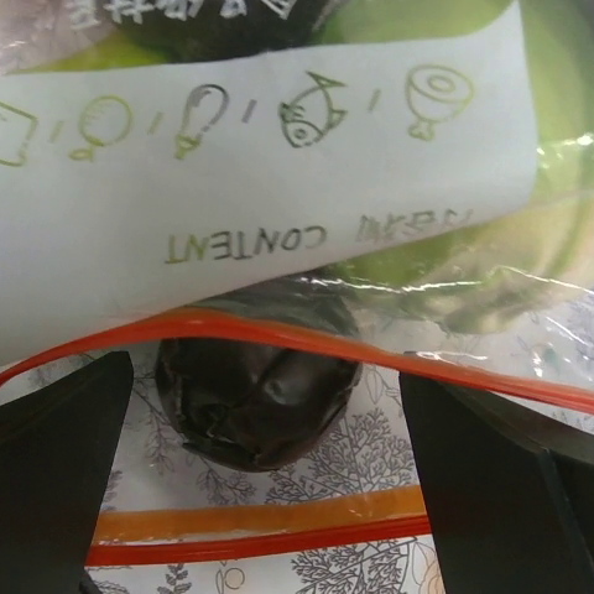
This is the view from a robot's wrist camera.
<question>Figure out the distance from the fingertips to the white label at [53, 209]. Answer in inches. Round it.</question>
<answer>About 3 inches.</answer>
